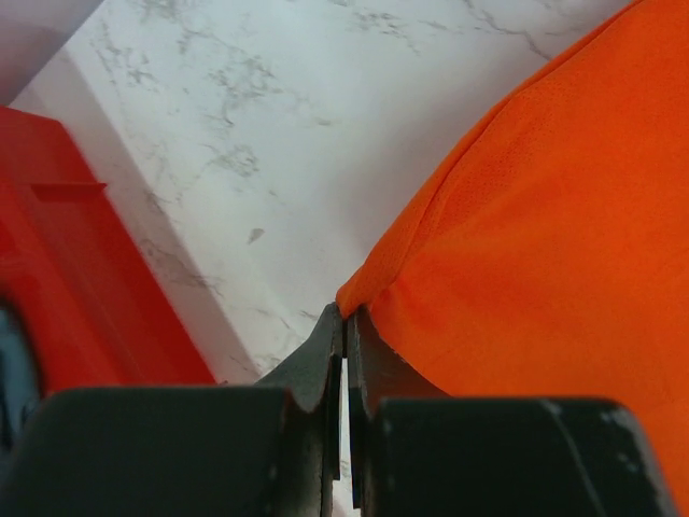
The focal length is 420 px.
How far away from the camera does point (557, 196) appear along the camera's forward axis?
0.197 m

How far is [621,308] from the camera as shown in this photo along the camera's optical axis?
201mm

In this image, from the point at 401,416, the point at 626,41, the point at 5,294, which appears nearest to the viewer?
the point at 401,416

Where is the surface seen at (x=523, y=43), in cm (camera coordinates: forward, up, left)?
(19.9, 10.3, -8.2)

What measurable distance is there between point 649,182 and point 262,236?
0.654ft

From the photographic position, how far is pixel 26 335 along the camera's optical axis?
11.99 inches

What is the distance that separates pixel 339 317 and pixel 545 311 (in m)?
0.126

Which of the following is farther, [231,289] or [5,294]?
[5,294]

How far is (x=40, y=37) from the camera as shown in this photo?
10.33 inches

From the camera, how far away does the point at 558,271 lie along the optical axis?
203 millimetres

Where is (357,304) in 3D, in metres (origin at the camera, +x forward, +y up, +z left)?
(0.139, -0.014, -0.002)

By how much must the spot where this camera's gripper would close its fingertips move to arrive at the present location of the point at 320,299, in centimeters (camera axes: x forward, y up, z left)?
(9.8, -0.5, 1.6)

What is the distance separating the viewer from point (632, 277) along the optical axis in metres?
0.199

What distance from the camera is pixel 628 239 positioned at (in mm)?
197

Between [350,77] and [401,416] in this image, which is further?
[350,77]

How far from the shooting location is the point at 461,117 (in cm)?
21.1

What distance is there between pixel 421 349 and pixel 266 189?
0.410 ft

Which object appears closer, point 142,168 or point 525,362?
point 525,362

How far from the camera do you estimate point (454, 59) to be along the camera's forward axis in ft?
0.681

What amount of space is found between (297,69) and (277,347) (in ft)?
0.529

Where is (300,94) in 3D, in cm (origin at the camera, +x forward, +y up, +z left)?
(23.1, 9.1, 2.7)

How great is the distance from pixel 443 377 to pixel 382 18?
0.186 metres

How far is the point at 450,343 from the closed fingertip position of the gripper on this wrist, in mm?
87

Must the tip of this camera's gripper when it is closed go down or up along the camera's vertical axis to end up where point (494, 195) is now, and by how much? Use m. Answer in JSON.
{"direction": "up", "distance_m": 0.049}

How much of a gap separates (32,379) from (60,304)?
154mm

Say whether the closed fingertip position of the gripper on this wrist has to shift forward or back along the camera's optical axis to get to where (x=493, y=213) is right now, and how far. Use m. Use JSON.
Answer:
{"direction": "forward", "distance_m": 0.051}

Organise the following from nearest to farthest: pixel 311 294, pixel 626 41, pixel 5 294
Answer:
1. pixel 626 41
2. pixel 311 294
3. pixel 5 294
